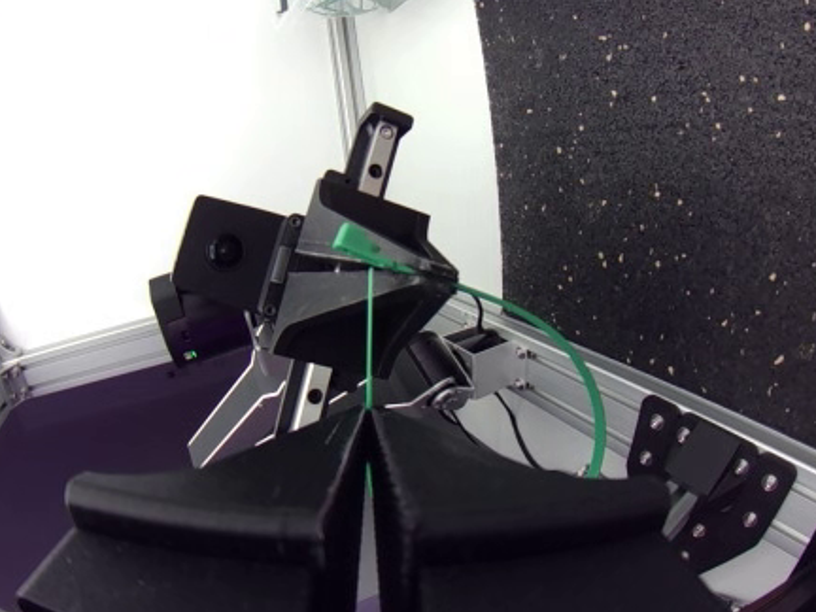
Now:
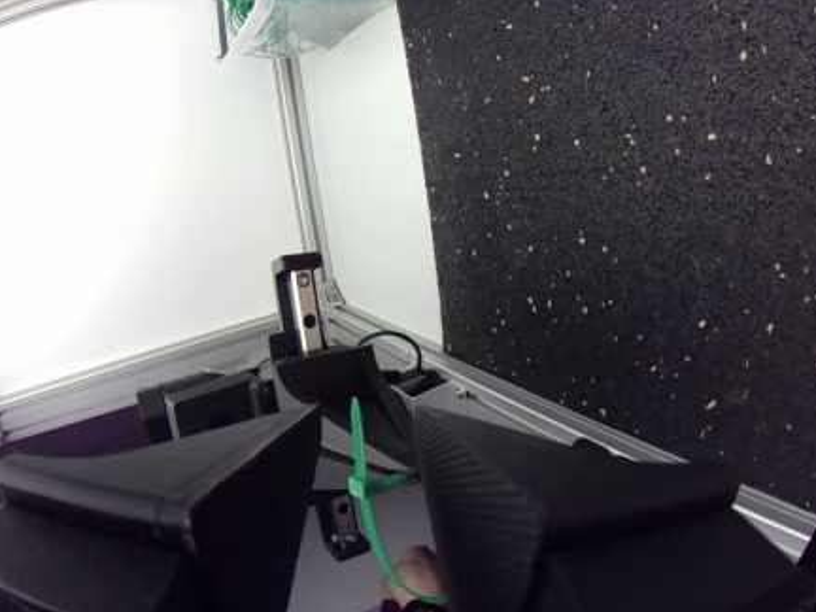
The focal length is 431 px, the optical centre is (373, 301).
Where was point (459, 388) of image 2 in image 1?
[521, 347]
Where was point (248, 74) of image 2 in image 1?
[306, 31]
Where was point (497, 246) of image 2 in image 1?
[569, 201]
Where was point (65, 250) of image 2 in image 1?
[106, 200]
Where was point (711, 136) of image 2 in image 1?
[780, 97]
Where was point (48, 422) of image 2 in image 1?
[78, 377]
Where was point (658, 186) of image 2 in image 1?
[732, 141]
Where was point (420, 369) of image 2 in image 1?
[480, 328]
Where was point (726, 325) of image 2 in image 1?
[795, 278]
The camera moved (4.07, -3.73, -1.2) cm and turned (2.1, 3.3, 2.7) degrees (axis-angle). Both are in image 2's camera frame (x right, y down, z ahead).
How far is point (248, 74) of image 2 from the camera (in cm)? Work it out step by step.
Same point in image 1: (306, 31)
Lens distortion: too large to triangulate
Estimated depth ≈ 69.4 cm
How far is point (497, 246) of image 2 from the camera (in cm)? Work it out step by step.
Same point in image 1: (569, 201)
Lens distortion: too large to triangulate
Estimated depth ≈ 39.4 cm
